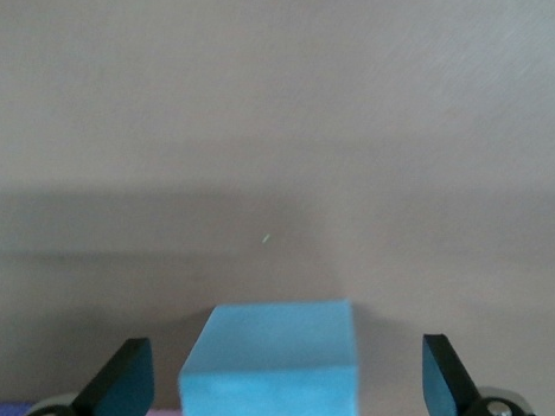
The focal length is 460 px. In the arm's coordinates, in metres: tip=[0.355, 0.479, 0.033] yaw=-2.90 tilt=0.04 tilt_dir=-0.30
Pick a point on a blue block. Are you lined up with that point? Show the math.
Blue block: at (272, 376)
Going straight down, the gripper lands at: (288, 344)
Gap right in the picture ≈ -0.002 m
Gap up in the picture ≈ 0.003 m
Picture right, in the arm's axes = (cos(yaw), sin(yaw)) = (cos(-2.90), sin(-2.90)) = (-0.971, -0.239)
Picture up, in the arm's axes = (-sin(yaw), cos(yaw)) = (0.239, -0.971)
Move = gap right * picture right + gap up * picture up = -0.002 * (-0.971, -0.239) + 0.003 * (0.239, -0.971) = (0.003, -0.002) m
Target = tip + move = (0.355, 0.479) + (0.003, -0.002) = (0.358, 0.477) m
Length of the move = sqrt(0.003^2 + (-0.002)^2) = 0.004 m
Lined up (within 0.02 m)? 0.004 < 0.02, so yes
